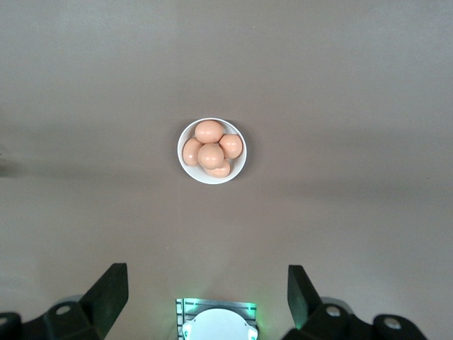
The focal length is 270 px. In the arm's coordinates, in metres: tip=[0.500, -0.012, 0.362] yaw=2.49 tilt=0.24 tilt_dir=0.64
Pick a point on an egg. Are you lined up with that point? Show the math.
Egg: at (209, 130)
Going straight down, the gripper lands at: (232, 141)
Offset right in the picture ~ -0.038 m
Offset up in the picture ~ 0.019 m
Picture right, in the arm's axes = (cos(yaw), sin(yaw)) = (cos(2.49), sin(2.49)) = (-0.795, 0.606)
Picture up, in the arm's axes = (-sin(yaw), cos(yaw)) = (-0.606, -0.795)
Move = offset right * picture right + offset up * picture up = -0.038 * (-0.795, 0.606) + 0.019 * (-0.606, -0.795) = (0.019, -0.038) m
New position = tip + move = (0.500, -0.012) + (0.019, -0.038) = (0.519, -0.050) m
Distance to move = sqrt(0.019**2 + (-0.038)**2) = 0.042 m
Lined up (within 0.02 m)? 0.042 >= 0.02, so no
